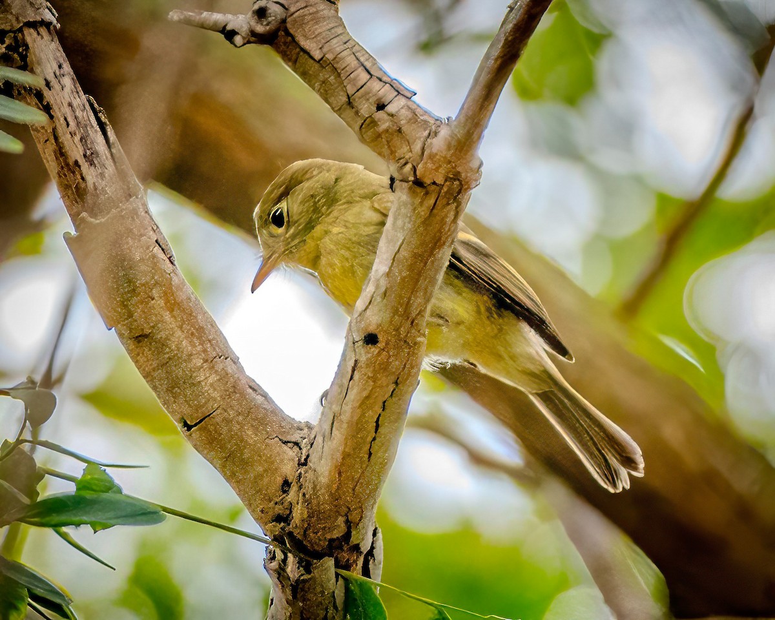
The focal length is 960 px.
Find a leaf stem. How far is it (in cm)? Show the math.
Position in the image: (214, 524)
Edges: (143, 500), (286, 549)
Span in the image = √((286 − 143)² + (549 − 500)²) = 151 px
Actual span ≈ 3.2 cm
Distance = focal length × actual span / span in the image = 960 × 3.2 / 151 = 20.3 cm
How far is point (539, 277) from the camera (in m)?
0.29
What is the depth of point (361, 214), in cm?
27.6
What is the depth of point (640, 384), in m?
0.28
